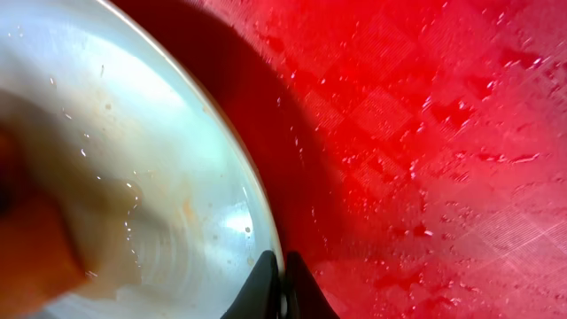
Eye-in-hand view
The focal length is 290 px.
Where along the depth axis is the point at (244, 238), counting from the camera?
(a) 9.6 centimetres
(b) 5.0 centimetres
a
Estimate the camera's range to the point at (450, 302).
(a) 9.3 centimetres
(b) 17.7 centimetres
a
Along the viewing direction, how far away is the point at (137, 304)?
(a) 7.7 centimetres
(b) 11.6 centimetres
b
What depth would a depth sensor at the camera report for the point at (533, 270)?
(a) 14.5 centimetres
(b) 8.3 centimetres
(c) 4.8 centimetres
b
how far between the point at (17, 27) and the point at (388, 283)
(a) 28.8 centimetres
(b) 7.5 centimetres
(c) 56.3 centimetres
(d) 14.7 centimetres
d
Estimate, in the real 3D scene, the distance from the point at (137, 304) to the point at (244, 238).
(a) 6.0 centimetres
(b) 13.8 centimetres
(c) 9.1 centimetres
a
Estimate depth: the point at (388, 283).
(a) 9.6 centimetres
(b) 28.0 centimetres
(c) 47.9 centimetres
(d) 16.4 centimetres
a
